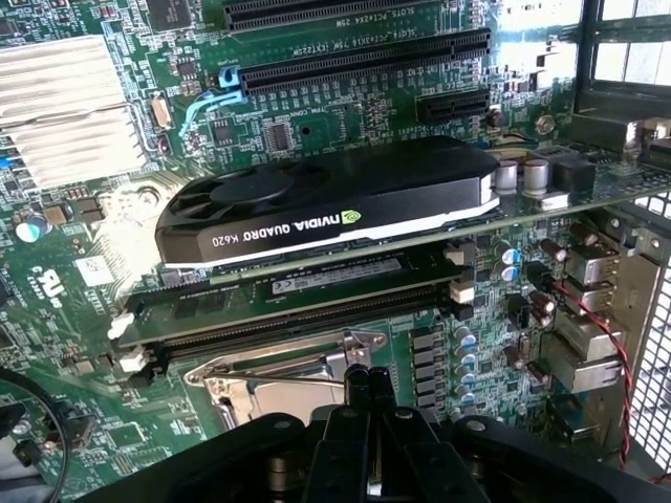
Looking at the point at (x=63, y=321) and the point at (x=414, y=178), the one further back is the point at (x=63, y=321).
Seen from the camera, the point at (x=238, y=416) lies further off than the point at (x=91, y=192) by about 5.4 centimeters.
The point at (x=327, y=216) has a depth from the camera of 10.0 centimeters.
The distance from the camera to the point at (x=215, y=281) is 10.2 centimeters.
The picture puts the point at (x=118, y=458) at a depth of 22.2 centimeters.
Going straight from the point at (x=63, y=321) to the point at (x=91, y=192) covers 6.4 centimeters.
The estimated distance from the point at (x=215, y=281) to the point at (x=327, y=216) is 3.2 centimeters.
